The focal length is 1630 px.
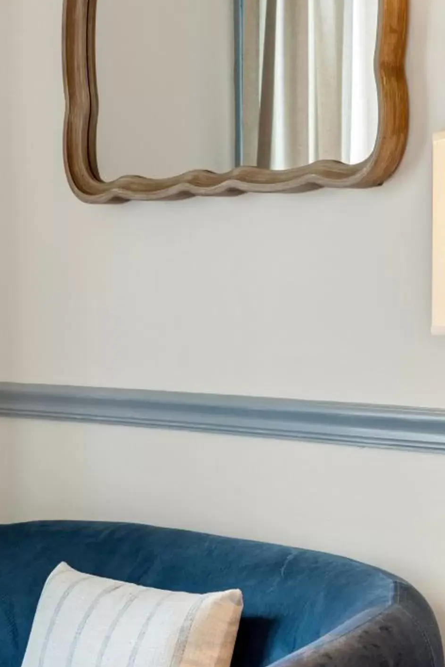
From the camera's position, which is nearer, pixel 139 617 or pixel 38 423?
pixel 139 617

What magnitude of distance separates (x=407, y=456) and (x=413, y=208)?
44cm

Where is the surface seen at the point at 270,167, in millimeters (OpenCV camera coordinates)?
(92, -320, 3148)

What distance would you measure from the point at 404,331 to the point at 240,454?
0.50 meters

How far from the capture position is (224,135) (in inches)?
128

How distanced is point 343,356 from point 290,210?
12.2 inches

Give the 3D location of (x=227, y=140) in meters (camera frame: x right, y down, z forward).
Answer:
(0.01, -0.38, 3.24)

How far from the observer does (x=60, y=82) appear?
3745 millimetres

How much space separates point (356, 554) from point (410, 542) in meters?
0.14

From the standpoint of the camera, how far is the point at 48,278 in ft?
12.4

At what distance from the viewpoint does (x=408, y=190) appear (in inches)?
115

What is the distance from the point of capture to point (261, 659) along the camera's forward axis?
2.84 metres

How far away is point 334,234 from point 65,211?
873 mm

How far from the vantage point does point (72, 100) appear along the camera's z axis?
3.61m

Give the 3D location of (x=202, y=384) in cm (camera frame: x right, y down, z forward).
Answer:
(-4, 10, 335)

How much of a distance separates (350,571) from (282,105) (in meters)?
0.90

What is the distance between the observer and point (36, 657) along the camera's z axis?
3.10m

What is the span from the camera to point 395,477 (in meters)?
2.94

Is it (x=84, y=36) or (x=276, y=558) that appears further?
(x=84, y=36)

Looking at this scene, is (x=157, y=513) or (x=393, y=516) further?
(x=157, y=513)

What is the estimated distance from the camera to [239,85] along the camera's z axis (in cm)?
320
